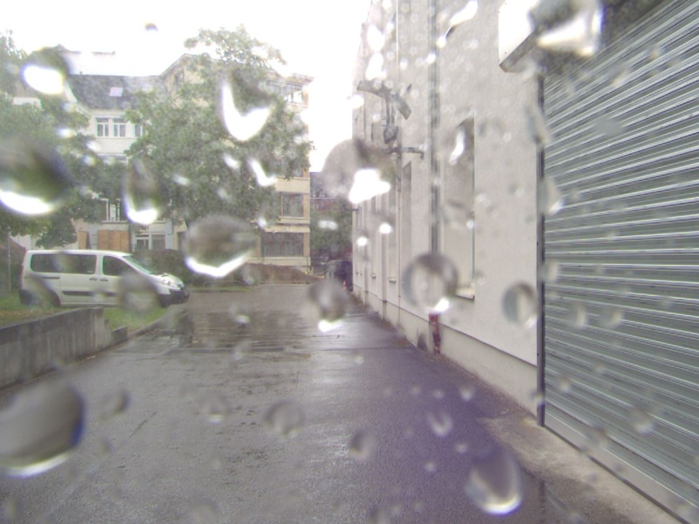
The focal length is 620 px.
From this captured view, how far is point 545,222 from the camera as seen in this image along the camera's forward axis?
5.57 m

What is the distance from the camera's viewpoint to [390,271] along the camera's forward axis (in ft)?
49.2

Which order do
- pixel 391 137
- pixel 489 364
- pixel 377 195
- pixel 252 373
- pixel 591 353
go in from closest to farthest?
pixel 591 353 < pixel 489 364 < pixel 252 373 < pixel 391 137 < pixel 377 195

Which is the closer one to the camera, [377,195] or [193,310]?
[377,195]

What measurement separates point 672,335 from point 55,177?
13185 millimetres

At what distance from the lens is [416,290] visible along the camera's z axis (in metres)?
11.4

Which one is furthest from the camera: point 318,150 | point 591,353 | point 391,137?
point 318,150

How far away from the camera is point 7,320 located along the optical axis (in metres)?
8.51

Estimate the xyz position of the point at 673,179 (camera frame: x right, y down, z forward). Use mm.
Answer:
(1939, -474, 3653)

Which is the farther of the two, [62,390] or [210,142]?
[210,142]

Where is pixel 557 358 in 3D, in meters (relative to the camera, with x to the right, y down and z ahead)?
(1.85, 0.82, 5.44)

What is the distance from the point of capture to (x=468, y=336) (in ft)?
27.4

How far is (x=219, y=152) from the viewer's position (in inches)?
1348

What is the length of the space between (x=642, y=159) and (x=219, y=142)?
31671mm

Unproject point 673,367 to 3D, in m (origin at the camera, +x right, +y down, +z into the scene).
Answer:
(1.94, 0.61, 3.63)

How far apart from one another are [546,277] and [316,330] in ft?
29.8

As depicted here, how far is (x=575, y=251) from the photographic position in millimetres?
5028

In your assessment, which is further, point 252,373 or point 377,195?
point 377,195

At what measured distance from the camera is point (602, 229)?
14.9 ft

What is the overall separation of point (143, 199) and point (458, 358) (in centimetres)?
3031

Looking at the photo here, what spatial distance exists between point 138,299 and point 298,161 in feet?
70.6

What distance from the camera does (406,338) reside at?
1242cm

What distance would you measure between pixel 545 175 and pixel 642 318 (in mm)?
2008
